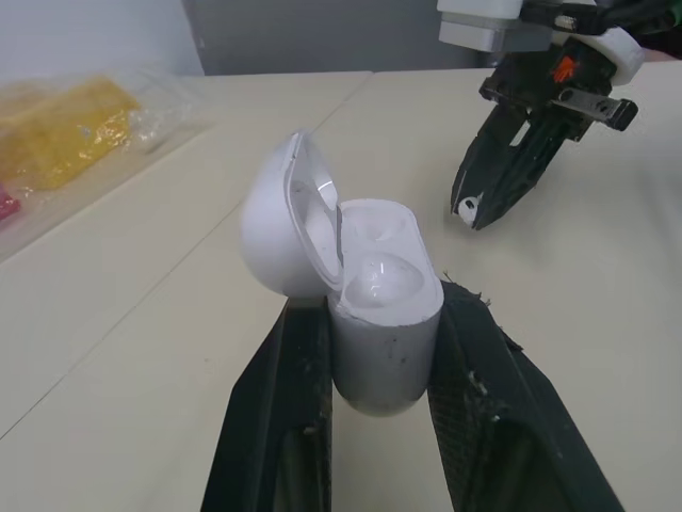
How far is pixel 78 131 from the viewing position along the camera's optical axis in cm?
42.7

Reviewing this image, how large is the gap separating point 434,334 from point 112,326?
0.822ft

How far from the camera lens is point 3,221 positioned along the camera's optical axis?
1.242 ft

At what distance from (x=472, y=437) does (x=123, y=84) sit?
56.5cm

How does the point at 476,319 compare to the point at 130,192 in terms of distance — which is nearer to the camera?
the point at 476,319

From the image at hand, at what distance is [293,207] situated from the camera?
0.069 m

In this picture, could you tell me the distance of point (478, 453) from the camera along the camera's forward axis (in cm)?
6.2

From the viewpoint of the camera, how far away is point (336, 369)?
3.22 inches

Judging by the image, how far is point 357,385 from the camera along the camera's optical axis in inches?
3.09

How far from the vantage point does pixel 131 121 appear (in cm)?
47.5

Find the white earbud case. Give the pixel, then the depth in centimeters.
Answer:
(374, 285), 7.5 centimeters

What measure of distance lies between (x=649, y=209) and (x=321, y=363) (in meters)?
0.312

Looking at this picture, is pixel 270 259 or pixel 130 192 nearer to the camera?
pixel 270 259

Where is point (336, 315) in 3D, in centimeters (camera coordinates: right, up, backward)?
(-0.1, -1.0, -7.2)

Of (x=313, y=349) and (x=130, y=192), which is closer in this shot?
(x=313, y=349)

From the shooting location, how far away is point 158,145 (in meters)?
0.482

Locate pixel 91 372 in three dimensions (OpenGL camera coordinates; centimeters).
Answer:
(-14.3, -6.6, -23.6)

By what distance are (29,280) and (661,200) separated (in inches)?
18.34
